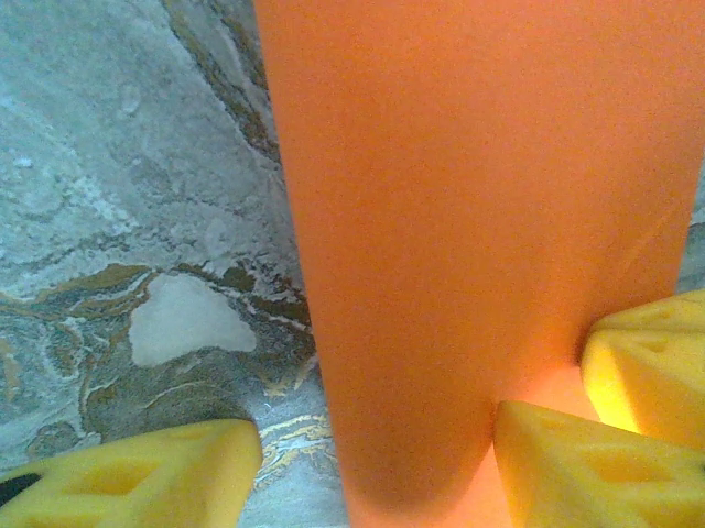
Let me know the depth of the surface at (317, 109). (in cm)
~6.7 centimetres
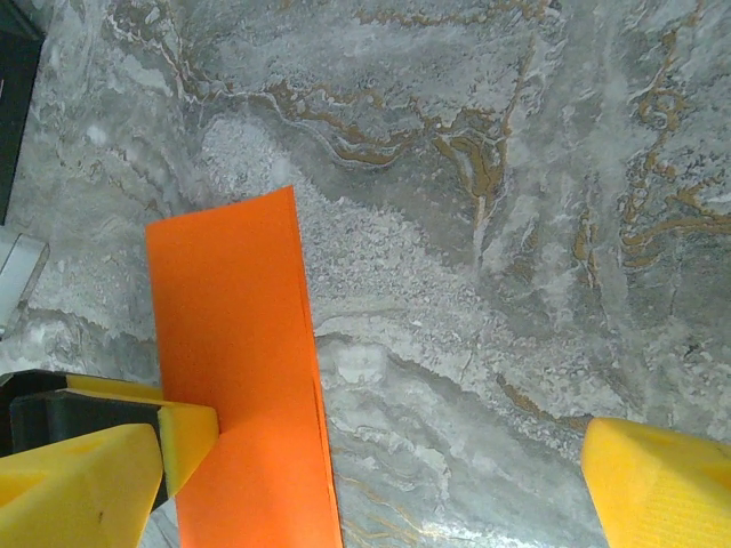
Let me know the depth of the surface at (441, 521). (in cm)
~15.2 centimetres
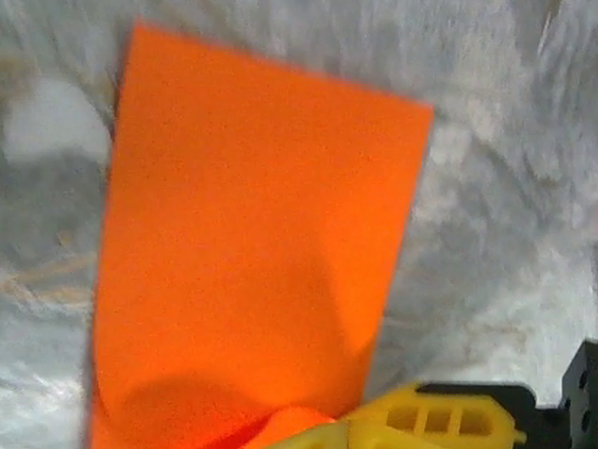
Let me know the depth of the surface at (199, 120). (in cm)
~13.6 centimetres
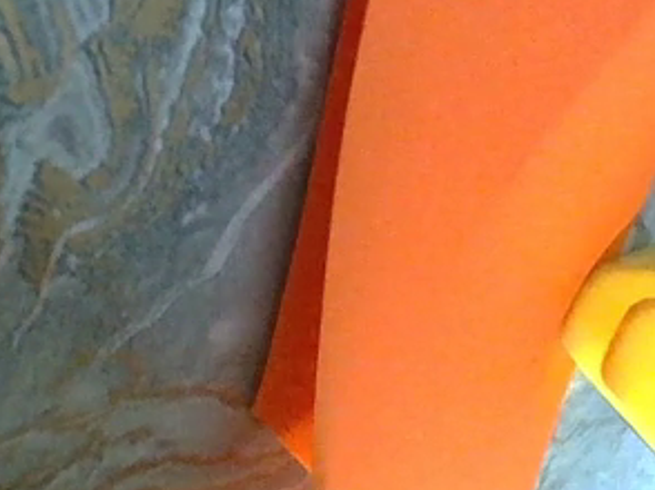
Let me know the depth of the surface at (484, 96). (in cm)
~10.0 centimetres
